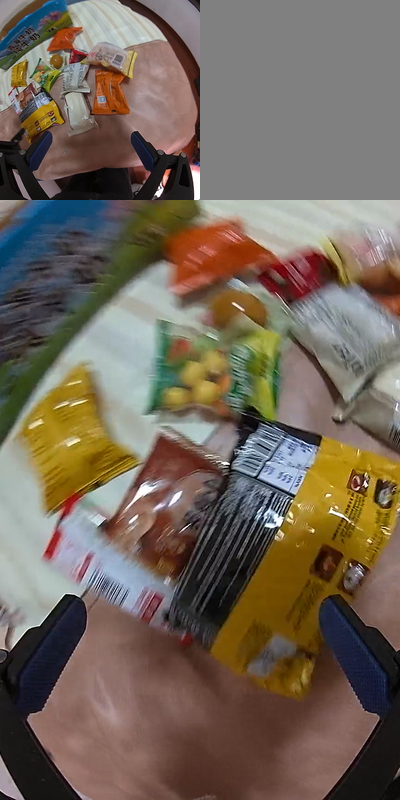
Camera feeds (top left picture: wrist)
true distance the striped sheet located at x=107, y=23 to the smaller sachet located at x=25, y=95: 30.8 centimetres
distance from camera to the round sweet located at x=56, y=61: 20.3 centimetres
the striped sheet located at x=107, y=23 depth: 19.8 centimetres
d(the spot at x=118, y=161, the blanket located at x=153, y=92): 19.2 centimetres
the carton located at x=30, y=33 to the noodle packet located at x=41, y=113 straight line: 22.6 centimetres
